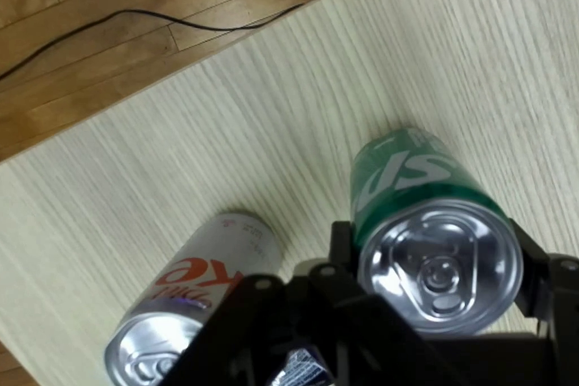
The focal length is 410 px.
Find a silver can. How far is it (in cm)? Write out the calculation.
Pixel: (218, 255)
Endpoints: (108, 375), (264, 224)
Apparent span = sqrt((264 - 108)**2 + (375 - 224)**2) = 217 px
Real span ~ 10.9 cm
Distance = focal length * real span / apparent span = 410 * 10.9 / 217 = 20.6 cm
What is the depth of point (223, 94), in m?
0.232
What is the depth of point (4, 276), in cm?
27.7
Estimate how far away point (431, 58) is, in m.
0.222
